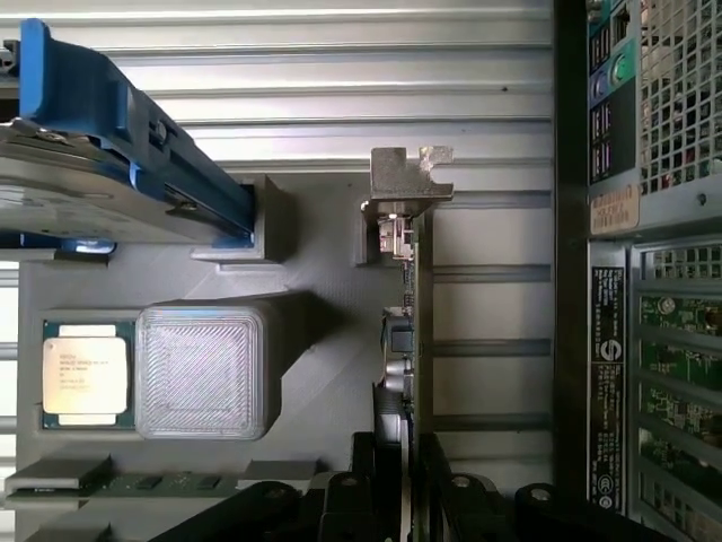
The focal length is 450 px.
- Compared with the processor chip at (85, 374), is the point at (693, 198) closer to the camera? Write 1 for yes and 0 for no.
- 1
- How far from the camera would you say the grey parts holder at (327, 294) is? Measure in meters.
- About 0.23 m from the camera.
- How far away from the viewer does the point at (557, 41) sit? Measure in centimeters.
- 22 cm or so.
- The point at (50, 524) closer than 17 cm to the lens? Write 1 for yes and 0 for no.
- 0
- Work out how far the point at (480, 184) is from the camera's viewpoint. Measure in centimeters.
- Its depth is about 24 cm.
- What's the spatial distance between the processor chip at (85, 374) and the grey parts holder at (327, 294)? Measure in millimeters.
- Best guess: 124 mm.
